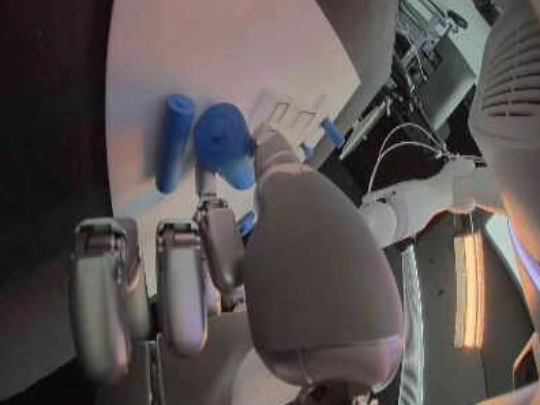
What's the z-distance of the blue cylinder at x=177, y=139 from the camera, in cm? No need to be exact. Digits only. 8
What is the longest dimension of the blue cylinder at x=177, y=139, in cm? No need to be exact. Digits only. 5
